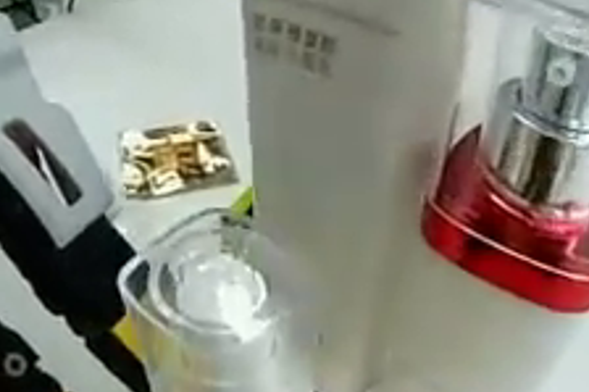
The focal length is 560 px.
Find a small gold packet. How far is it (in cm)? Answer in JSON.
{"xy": [166, 161], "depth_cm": 32.3}
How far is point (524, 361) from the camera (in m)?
0.093
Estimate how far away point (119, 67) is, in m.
0.430
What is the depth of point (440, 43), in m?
0.087
